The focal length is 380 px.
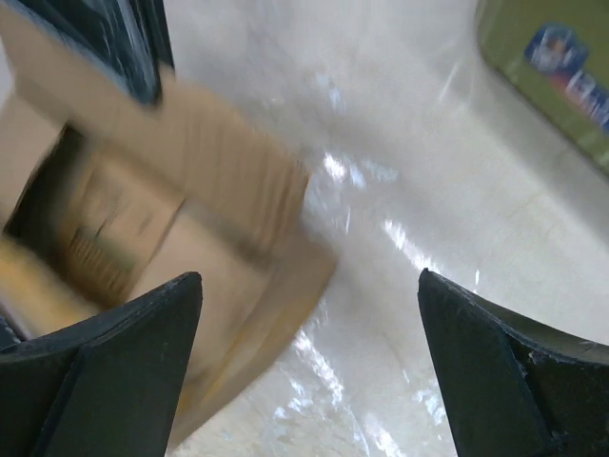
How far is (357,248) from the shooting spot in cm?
32.3

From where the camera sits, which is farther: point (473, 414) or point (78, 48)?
point (78, 48)

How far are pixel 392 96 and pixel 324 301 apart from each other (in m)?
0.189

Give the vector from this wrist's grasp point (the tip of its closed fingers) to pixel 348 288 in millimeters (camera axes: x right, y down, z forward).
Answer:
(33, 28, 172)

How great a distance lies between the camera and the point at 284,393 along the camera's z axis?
12.72 inches

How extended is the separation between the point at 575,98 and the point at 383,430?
11.03 inches

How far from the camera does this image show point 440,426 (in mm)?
300

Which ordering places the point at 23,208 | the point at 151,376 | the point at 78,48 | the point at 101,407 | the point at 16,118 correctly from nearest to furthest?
the point at 101,407 → the point at 151,376 → the point at 78,48 → the point at 16,118 → the point at 23,208

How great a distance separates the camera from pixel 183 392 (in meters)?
0.188

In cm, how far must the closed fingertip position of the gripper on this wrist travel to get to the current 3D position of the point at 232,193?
6.0

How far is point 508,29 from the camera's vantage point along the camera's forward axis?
0.243 m

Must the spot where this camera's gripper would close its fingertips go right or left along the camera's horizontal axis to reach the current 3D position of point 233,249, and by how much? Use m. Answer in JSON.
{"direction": "left", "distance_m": 0.039}

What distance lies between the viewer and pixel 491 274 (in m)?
0.302

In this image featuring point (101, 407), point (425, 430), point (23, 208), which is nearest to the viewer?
point (101, 407)

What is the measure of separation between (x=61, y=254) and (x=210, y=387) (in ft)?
0.429

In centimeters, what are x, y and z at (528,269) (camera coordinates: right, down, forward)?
(17.4, 2.8, 29.8)

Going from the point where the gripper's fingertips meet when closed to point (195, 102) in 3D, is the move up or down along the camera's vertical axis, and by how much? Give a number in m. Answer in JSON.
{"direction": "up", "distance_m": 0.074}

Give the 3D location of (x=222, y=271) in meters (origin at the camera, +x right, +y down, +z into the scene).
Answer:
(-0.047, 0.019, 0.194)

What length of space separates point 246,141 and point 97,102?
83 millimetres

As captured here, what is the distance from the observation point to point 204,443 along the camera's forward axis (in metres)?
0.332

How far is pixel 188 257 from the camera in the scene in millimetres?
199

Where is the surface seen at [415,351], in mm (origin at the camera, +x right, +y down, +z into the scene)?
(85, 97, 308)

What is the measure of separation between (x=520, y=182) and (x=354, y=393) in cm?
22.2

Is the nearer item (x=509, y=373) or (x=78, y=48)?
(x=509, y=373)

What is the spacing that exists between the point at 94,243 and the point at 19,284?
0.042 meters

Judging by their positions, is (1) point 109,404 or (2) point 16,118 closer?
(1) point 109,404

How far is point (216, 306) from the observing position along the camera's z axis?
193 mm
